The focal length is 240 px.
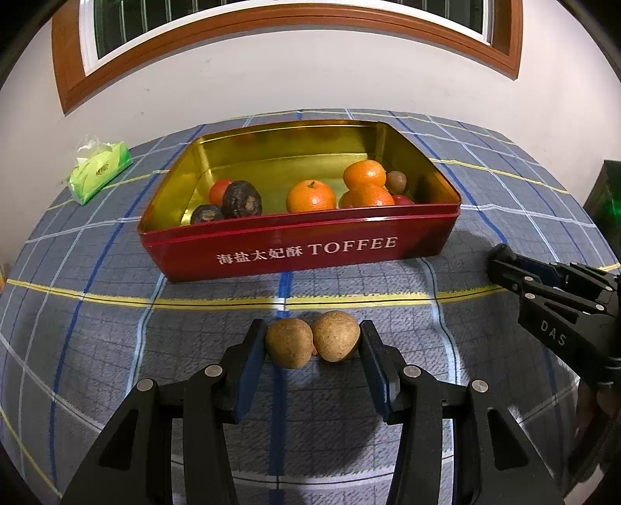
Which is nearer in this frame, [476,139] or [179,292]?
[179,292]

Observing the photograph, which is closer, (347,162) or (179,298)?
(179,298)

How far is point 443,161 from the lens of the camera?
29.1cm

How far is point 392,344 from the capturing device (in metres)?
0.132

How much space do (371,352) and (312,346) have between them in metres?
0.029

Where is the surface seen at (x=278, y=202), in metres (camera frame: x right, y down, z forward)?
(-0.032, -0.057, 0.220)

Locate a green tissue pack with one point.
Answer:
(99,171)

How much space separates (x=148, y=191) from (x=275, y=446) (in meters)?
0.321

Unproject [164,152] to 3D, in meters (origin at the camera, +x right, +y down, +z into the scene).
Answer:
(-0.271, -0.202, 0.345)

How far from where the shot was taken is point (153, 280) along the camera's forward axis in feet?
0.541

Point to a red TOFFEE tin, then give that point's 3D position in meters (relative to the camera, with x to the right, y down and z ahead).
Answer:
[272, 253], at (-0.026, -0.006, 0.152)

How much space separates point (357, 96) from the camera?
52.6cm

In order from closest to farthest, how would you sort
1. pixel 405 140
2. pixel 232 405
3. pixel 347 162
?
1. pixel 232 405
2. pixel 405 140
3. pixel 347 162

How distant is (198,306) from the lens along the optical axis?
0.150m

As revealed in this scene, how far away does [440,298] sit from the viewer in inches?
5.90

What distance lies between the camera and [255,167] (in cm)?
26.6

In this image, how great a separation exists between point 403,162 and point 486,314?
0.174m

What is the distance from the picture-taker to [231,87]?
0.469m

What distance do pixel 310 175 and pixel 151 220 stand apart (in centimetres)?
17.0
